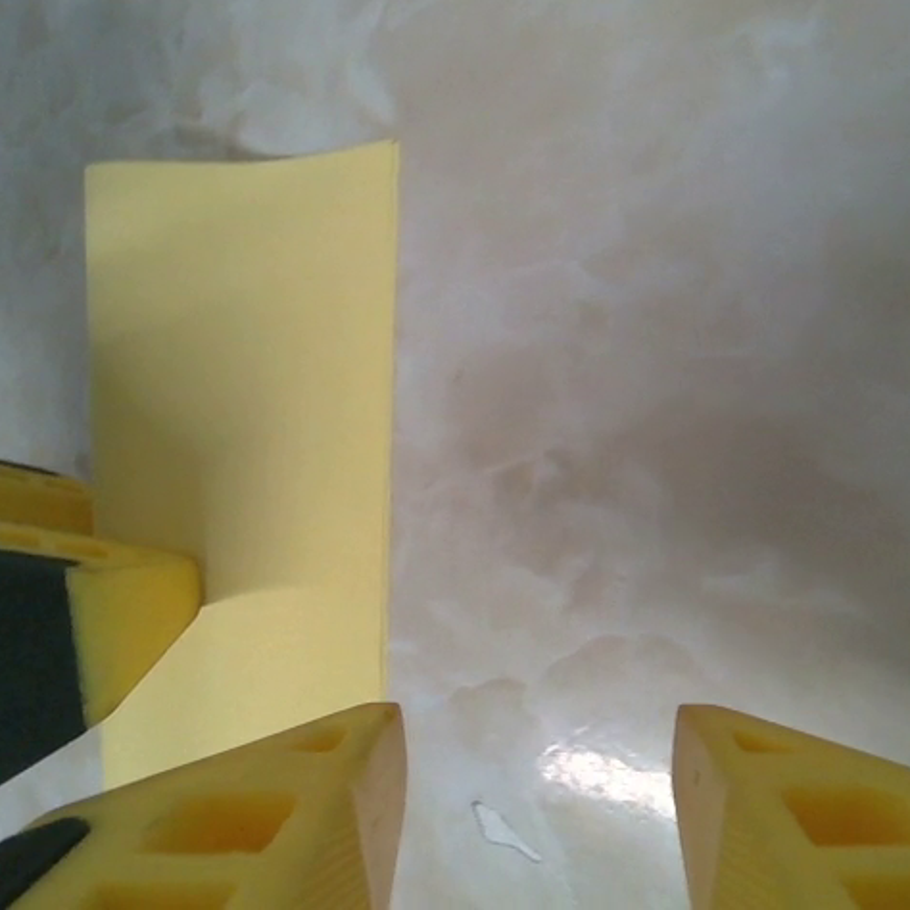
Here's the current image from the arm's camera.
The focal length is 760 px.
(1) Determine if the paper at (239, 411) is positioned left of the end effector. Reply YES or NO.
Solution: YES
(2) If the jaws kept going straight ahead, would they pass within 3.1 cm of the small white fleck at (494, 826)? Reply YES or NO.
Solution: NO
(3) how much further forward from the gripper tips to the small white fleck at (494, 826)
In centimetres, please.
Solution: 3.2 cm
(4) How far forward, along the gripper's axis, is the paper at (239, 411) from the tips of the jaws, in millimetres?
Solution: 104 mm
